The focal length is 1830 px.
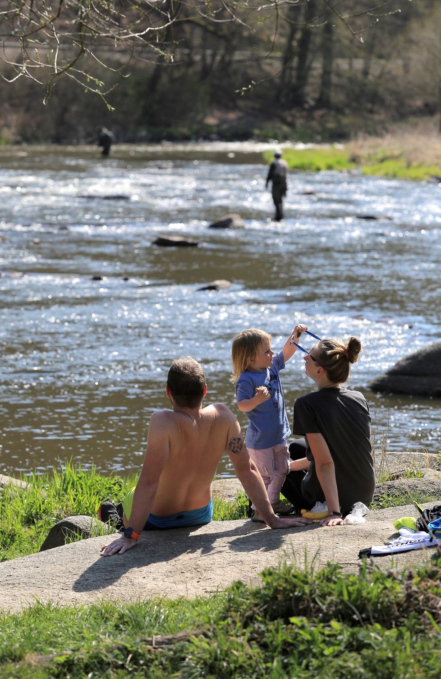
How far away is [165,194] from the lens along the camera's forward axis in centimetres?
5637

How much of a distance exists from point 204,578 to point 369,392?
37.9 ft

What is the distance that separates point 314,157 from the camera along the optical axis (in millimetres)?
79687

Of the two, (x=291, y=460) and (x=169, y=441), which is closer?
(x=169, y=441)

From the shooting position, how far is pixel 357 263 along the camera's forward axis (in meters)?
35.7

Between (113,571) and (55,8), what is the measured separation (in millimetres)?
8424

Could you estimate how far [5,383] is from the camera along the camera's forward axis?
20.2 meters

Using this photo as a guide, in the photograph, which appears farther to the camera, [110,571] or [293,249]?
[293,249]

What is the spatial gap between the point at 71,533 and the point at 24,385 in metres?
9.33

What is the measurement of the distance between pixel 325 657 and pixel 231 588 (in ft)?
3.24

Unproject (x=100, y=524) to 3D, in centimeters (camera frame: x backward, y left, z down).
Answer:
(-1120, 73, 114)

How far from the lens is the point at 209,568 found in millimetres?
8586

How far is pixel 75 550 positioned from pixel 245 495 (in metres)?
2.84

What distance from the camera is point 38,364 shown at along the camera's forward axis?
21703 mm

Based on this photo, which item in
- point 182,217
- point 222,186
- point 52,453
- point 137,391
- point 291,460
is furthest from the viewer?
point 222,186

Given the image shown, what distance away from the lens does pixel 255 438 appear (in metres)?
10.5

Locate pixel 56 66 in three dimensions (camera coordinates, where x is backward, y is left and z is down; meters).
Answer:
(-11.41, 1.03, -1.71)

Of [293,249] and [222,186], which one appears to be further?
[222,186]

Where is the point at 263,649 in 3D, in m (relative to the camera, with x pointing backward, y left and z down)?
(-6.44, -0.15, 1.09)

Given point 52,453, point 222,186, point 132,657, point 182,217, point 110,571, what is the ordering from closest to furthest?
point 132,657, point 110,571, point 52,453, point 182,217, point 222,186

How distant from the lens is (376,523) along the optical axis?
935cm

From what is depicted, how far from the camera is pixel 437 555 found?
24.4ft

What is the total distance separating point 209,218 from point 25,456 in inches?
1246
